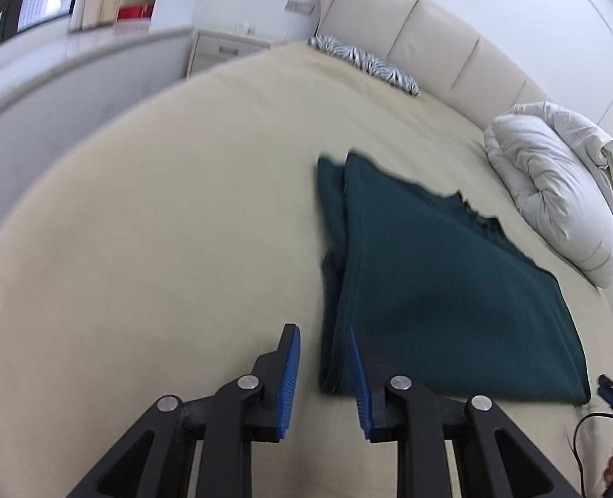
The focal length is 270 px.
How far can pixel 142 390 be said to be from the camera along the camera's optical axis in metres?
0.101

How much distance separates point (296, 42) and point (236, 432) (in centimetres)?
148.1

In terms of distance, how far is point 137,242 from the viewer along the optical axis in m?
0.151

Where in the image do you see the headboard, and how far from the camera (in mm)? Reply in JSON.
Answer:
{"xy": [434, 38], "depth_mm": 1182}

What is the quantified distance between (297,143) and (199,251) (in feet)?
0.649

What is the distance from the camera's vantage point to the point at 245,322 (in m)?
0.146

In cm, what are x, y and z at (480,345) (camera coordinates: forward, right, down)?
(17.5, 13.8, 7.6)

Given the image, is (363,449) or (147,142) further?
(147,142)

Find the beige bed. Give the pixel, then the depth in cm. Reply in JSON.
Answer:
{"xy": [146, 242], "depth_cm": 15.4}

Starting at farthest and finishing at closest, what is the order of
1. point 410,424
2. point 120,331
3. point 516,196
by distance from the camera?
point 516,196, point 120,331, point 410,424

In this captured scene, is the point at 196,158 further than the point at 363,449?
Yes

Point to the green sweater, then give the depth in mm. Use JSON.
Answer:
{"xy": [434, 299], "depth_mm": 186}

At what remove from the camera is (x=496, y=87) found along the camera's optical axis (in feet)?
3.991

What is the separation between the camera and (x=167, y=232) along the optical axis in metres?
0.165

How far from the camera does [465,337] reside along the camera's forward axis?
0.175 meters

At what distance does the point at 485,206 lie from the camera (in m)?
0.460

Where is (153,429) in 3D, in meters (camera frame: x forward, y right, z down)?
(0.054, -0.043, 0.049)

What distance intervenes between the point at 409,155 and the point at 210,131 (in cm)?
33.8

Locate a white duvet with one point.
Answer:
[562,189]

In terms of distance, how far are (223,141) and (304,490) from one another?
0.962 ft

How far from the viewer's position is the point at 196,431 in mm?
62
